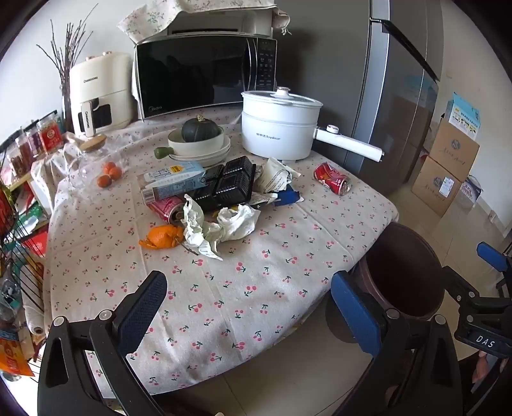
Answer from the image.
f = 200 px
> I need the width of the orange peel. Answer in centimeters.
3.8
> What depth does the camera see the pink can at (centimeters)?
30.6
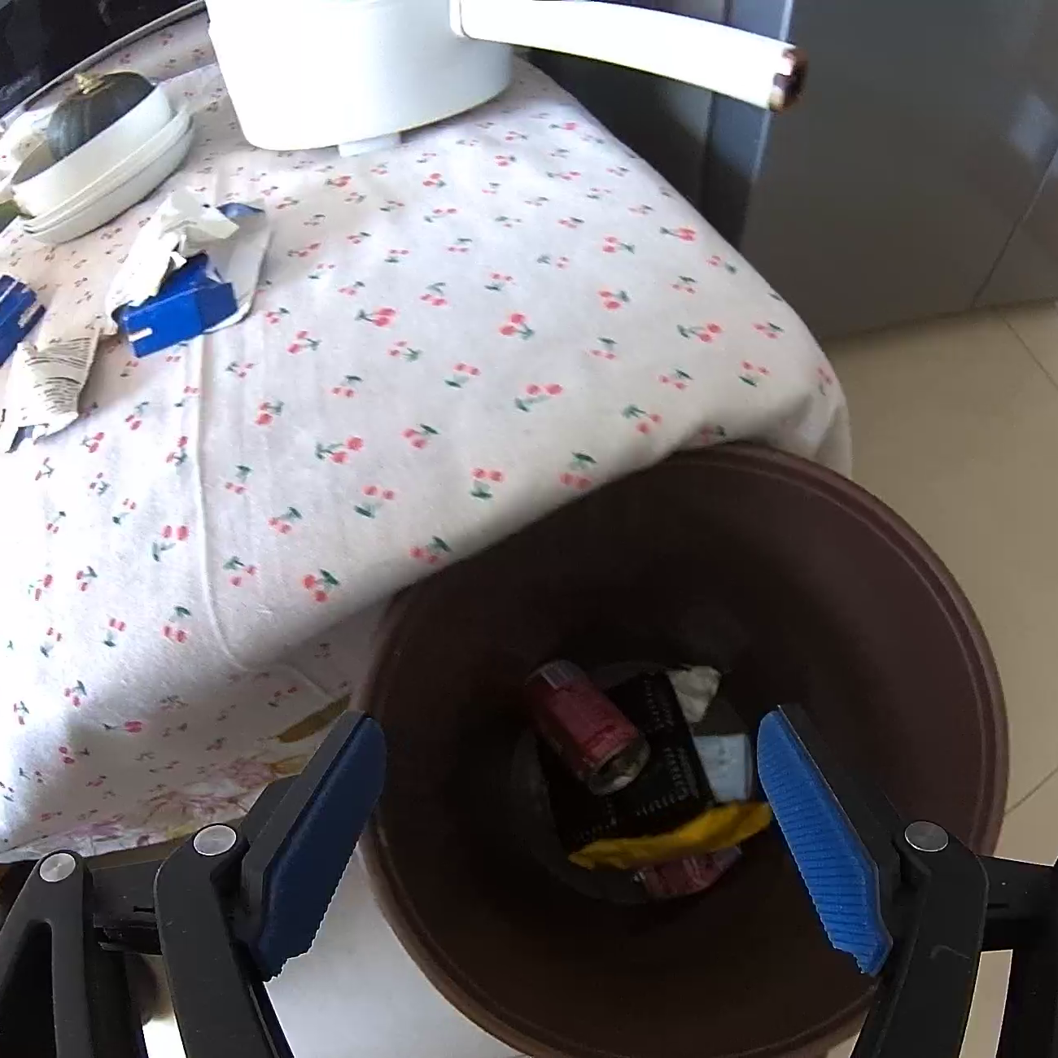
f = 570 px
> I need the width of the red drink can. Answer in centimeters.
4.7
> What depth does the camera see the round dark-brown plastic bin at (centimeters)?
20.4
